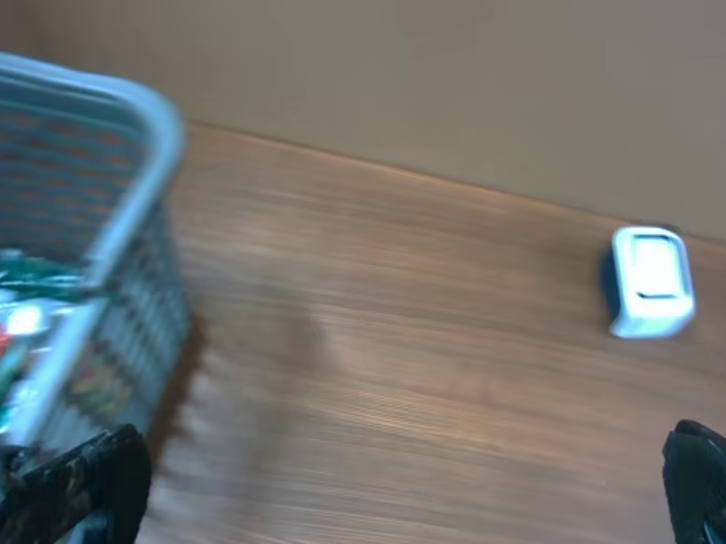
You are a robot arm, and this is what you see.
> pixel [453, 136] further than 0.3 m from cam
yes
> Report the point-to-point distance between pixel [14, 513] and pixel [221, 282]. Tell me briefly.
Measured in 3D, the distance from pixel [14, 513] to pixel [221, 282] is 0.569 m.
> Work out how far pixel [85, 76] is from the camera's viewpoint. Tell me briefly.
The estimated depth of pixel [85, 76] from the camera is 0.384 m.
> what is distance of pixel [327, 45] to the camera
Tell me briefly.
Along the camera's viewing axis, pixel [327, 45] is 0.610 m out.
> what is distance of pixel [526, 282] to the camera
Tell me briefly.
Pixel [526, 282] is at a depth of 0.652 m.
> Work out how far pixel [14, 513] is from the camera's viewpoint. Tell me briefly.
Pixel [14, 513] has a depth from the camera of 0.070 m.
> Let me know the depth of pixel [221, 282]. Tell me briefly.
From the lens, pixel [221, 282] is about 0.625 m away.
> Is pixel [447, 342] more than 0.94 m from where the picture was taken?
no
